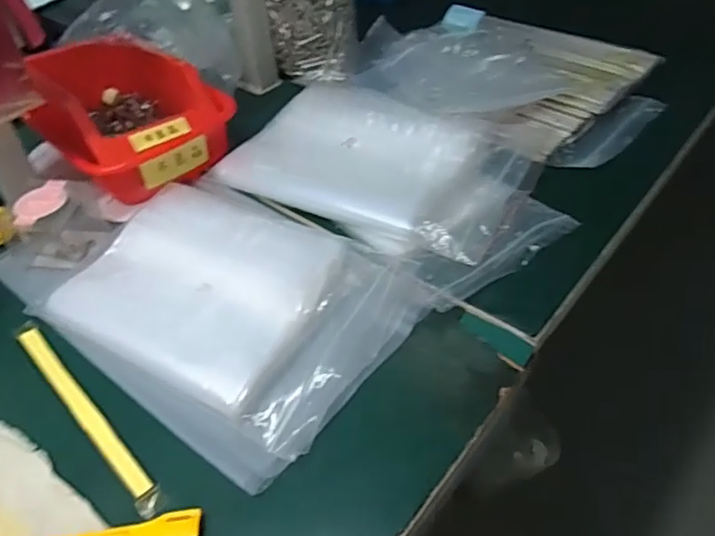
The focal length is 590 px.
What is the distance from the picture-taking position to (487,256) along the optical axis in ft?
1.488

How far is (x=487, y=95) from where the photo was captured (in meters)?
0.649

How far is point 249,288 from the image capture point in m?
0.439

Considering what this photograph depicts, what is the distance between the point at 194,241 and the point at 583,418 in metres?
0.757

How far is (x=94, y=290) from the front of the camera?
1.508 feet

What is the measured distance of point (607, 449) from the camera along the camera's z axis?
92.8cm

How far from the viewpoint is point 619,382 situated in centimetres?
95.5

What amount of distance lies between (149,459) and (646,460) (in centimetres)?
76.5

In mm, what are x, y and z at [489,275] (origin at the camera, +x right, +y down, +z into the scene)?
(101, 6, 455)

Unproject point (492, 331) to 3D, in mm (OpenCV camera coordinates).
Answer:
(98, 45, 428)

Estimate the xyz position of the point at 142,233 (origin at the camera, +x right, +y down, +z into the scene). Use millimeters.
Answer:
(-176, -28, 490)

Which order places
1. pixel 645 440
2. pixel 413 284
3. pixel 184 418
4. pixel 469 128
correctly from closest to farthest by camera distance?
pixel 184 418
pixel 413 284
pixel 469 128
pixel 645 440

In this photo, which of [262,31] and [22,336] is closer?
[22,336]

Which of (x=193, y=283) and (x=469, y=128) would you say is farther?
(x=469, y=128)

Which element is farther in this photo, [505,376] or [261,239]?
[261,239]

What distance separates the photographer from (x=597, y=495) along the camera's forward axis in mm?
914

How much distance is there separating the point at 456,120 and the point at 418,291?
0.181 meters

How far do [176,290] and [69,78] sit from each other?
32.3 centimetres

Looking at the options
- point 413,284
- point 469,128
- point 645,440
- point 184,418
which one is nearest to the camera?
point 184,418

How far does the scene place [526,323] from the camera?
1.408 feet

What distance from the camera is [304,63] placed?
0.695 metres

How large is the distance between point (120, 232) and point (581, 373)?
80.9 centimetres

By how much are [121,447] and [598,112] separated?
528 millimetres
